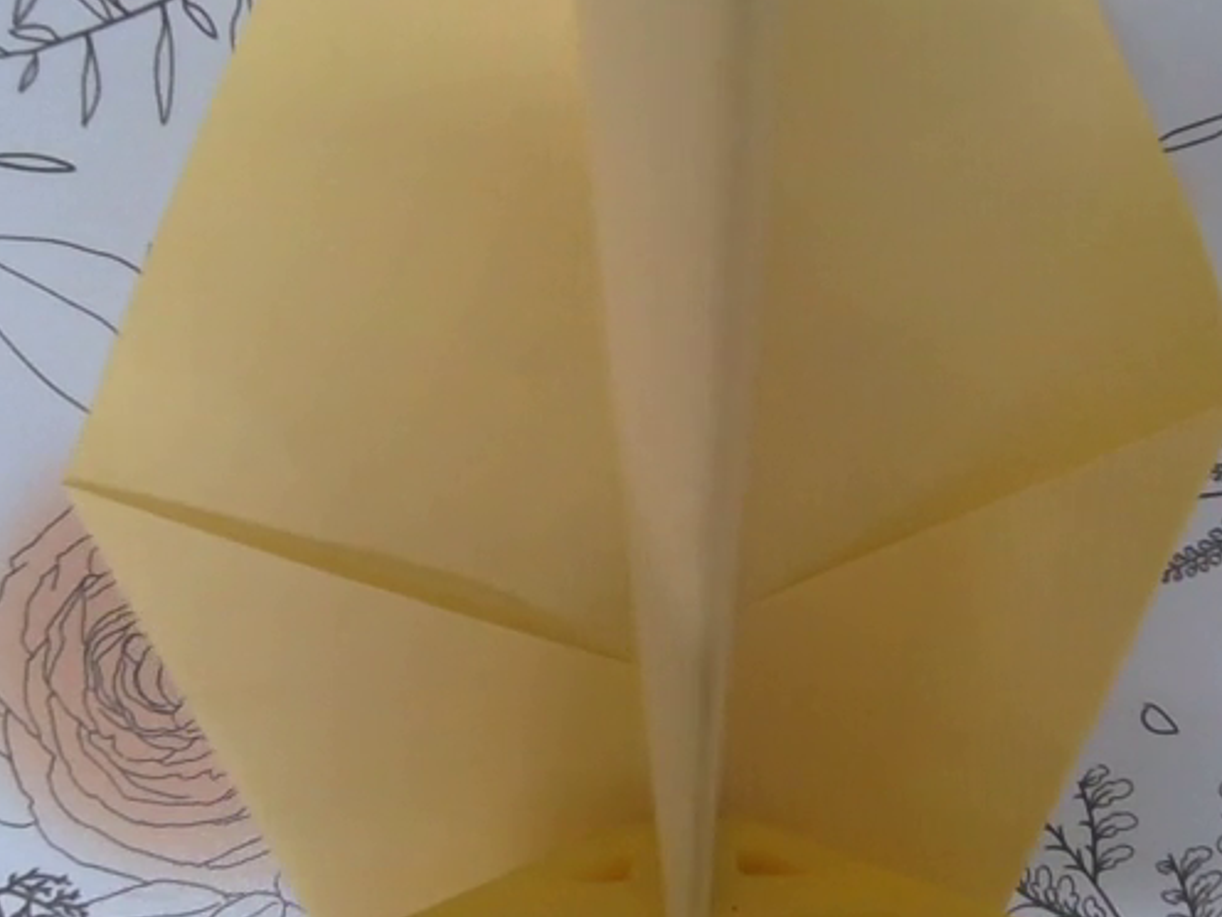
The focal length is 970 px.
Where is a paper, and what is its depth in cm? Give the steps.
Position in the image: (405, 432)
Edge pixels: (80, 449), (1213, 449)
Span in the image = 1213 - 80 = 1133 px
Physical span ≈ 10.6 cm
Distance from the camera = focal length × physical span / span in the image = 970 × 10.6 / 1133 = 9.1 cm
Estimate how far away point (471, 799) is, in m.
0.091
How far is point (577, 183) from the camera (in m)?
0.086
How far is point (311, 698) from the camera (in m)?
0.090
